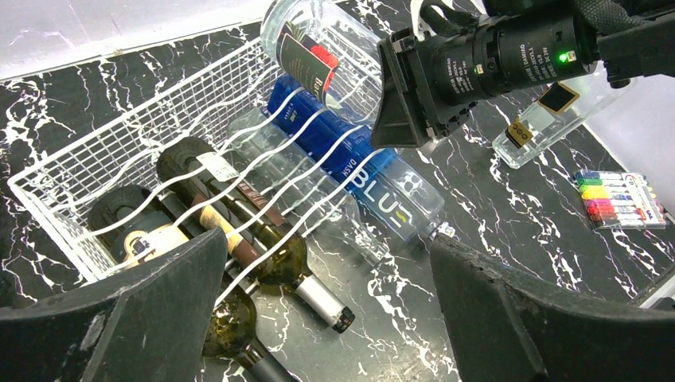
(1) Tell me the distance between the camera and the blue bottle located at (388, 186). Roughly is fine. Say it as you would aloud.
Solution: forty-four centimetres
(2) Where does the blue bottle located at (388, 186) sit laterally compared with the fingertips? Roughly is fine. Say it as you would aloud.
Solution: seven centimetres right
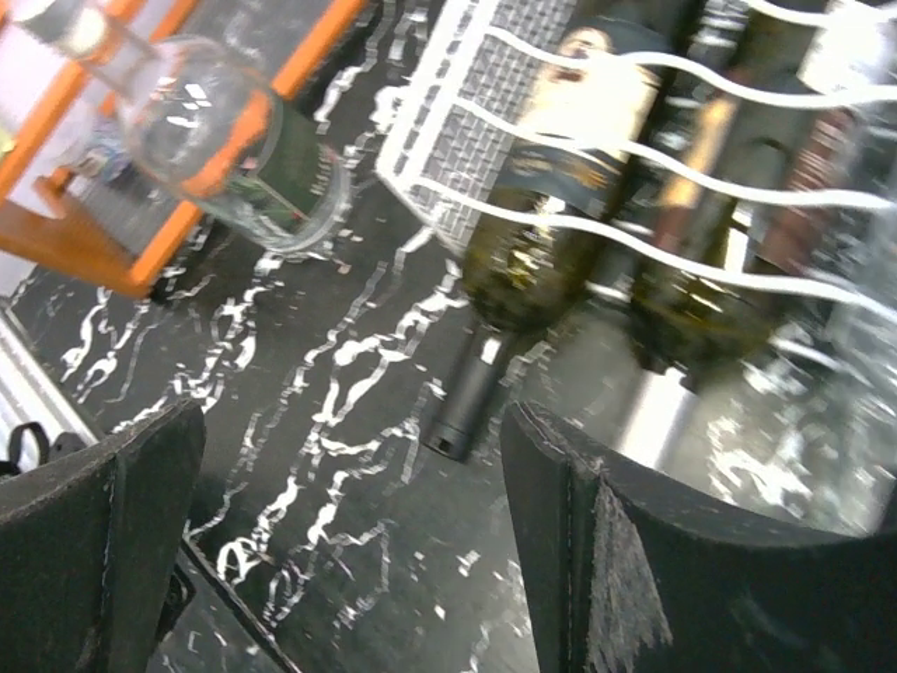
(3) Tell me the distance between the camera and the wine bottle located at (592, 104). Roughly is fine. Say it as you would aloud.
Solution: thirty-one centimetres
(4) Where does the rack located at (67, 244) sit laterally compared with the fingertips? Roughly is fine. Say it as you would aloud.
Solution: twenty-four centimetres left
